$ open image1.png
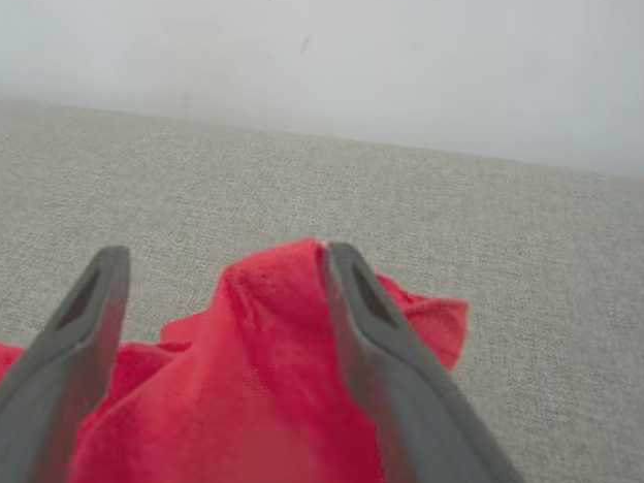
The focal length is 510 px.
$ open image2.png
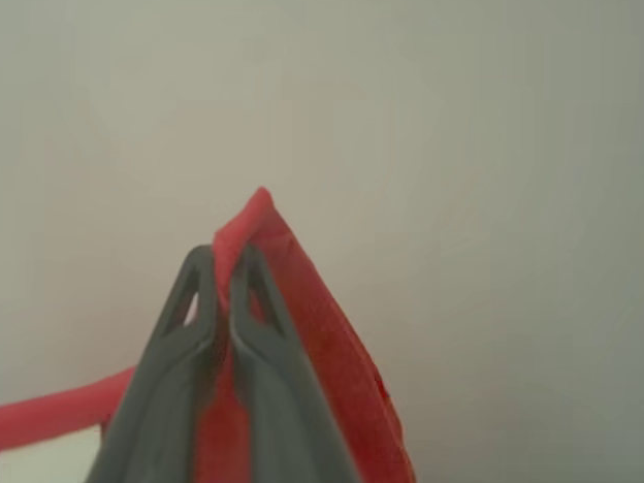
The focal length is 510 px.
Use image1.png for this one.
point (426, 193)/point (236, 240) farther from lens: point (426, 193)
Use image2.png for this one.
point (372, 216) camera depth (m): 0.333
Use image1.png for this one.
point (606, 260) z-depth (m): 0.255
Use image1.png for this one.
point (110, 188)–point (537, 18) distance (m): 0.343
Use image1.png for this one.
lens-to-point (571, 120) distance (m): 0.458
